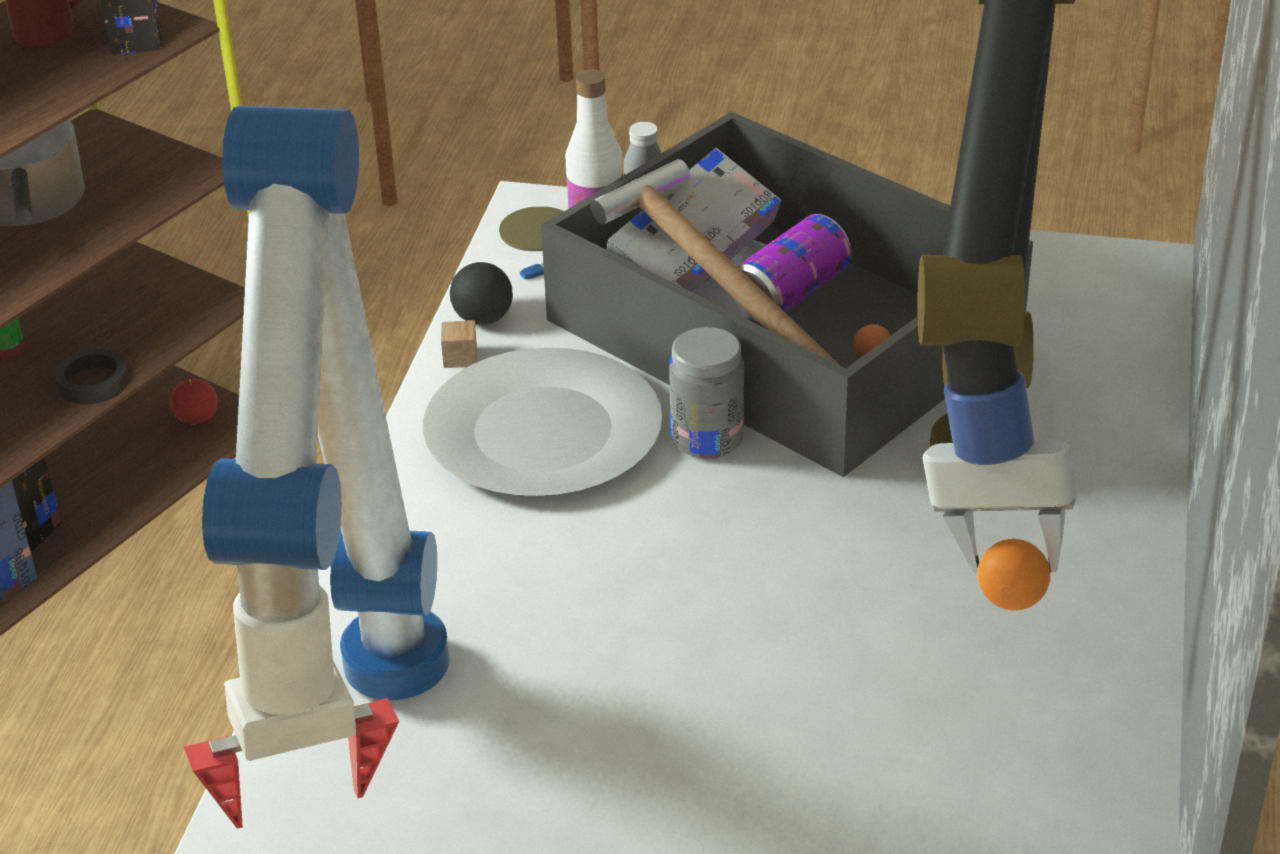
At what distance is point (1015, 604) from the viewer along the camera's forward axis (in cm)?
180.5

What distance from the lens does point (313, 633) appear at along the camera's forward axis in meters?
1.51

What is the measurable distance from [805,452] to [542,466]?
25.6cm

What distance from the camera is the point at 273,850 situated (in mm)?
1771

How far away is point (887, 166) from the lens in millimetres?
4059

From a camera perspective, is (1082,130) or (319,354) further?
(1082,130)

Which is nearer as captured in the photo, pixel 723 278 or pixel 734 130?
pixel 723 278

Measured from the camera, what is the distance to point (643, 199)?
2245 millimetres

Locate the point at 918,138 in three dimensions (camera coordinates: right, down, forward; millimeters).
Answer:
(522, -541, 4134)

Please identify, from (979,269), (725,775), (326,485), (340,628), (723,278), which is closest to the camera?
(326,485)

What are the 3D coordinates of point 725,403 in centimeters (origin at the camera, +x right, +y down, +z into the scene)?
(8.2, -2.2, 210.4)

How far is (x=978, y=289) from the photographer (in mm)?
1696

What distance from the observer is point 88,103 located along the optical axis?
291.4 centimetres

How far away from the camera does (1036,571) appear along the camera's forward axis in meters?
1.80

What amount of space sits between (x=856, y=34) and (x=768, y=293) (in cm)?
238.4

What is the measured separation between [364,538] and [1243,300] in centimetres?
72.1

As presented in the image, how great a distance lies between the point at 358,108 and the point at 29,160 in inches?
44.26
